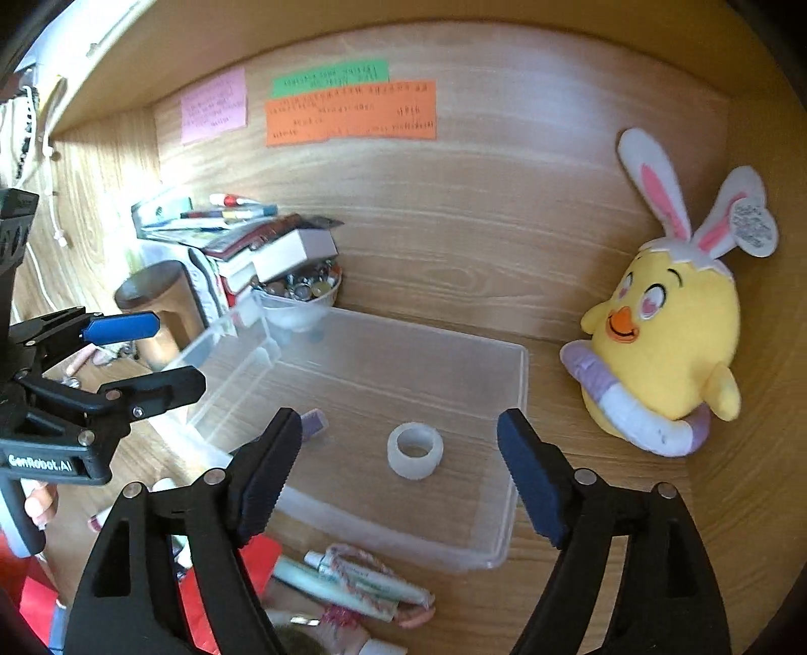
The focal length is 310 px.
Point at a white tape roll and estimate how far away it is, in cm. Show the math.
Position in the image: (418, 435)
Endpoints: (387, 448), (442, 454)
Size in the image = √((442 − 387)² + (454 − 448)²) = 55 px
True size ≈ 3.8 cm
Distance from the camera = focal length × true size ÷ size in the image = 310 × 3.8 ÷ 55 = 21.4 cm
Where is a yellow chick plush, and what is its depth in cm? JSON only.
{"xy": [651, 369], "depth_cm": 16.7}
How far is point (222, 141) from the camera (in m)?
0.316
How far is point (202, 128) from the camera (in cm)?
30.8
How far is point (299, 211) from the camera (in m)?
0.352
